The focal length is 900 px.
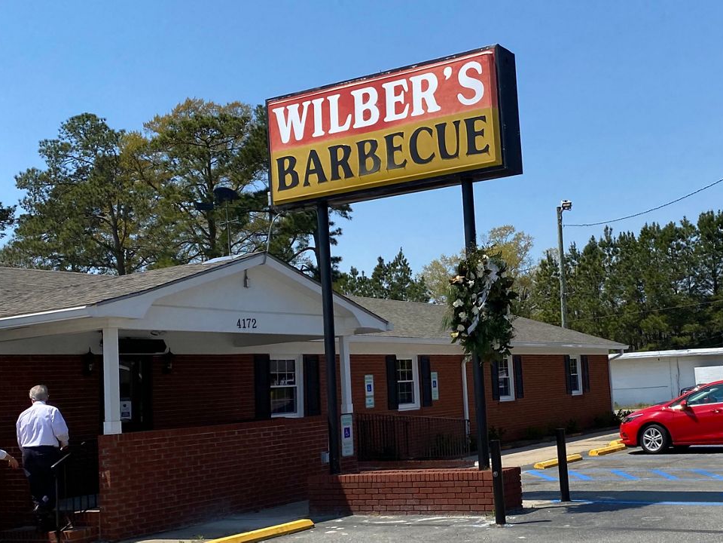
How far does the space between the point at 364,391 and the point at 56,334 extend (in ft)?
28.9

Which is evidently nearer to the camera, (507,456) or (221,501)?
(221,501)

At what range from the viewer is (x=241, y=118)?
130 feet

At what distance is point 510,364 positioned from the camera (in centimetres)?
2547

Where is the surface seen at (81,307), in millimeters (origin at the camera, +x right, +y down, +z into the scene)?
(-3375, 432, 10962)

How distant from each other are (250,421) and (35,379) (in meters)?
3.18

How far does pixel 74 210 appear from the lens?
41.7 metres

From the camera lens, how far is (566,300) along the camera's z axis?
2038 inches

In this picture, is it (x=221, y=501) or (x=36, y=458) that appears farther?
(x=221, y=501)

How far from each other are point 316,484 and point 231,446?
1401 millimetres

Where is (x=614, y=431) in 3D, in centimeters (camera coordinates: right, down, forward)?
(802, 505, 2844)

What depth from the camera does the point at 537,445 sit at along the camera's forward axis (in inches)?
931

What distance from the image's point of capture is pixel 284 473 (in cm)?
1379

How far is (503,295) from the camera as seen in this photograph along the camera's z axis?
11485mm

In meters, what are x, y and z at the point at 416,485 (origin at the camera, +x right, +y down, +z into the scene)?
(0.71, 2.75, 11.60)

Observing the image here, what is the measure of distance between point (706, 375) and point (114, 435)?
1256 inches

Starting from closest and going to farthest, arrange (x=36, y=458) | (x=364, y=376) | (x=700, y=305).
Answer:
(x=36, y=458) → (x=364, y=376) → (x=700, y=305)

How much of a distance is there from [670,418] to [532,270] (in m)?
41.2

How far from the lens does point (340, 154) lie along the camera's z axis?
505 inches

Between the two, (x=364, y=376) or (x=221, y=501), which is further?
(x=364, y=376)

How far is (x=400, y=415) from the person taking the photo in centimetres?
1953

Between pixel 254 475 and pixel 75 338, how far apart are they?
3.45 m

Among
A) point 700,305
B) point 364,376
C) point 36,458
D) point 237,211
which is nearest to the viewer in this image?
point 36,458
